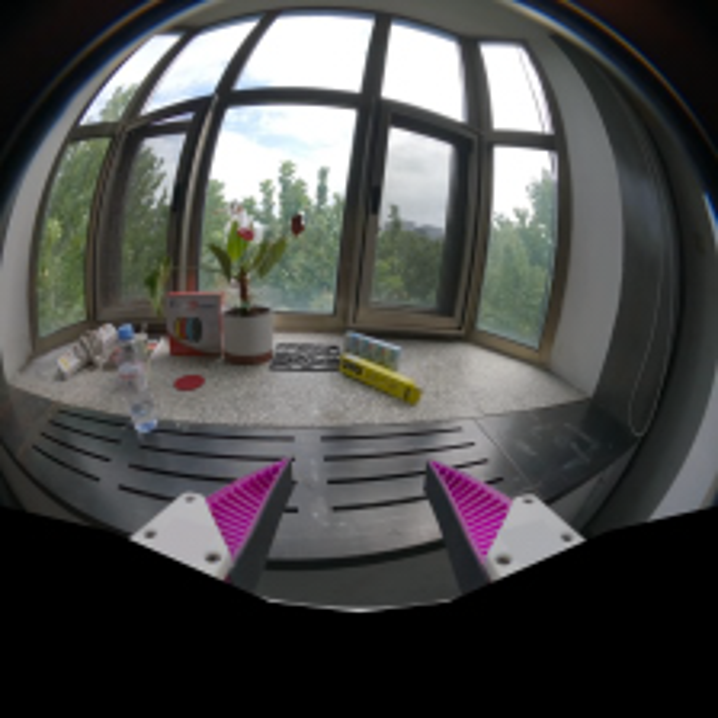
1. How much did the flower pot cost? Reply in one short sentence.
The photo doesn't show what the pot cost, so I can't tell.
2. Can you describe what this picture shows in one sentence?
A gripper with two magenta ribbed fingers faces a speckled windowsill holding a potted plant, a plastic bottle and some boxes, with trees and a cloudy sky outside the windows.
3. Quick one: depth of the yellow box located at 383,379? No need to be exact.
742 millimetres.
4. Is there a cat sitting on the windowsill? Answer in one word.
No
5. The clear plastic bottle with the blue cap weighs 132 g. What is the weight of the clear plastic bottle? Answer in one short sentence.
The clear plastic bottle weighs 132 g.
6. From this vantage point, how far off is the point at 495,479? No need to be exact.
Maybe 449 millimetres.
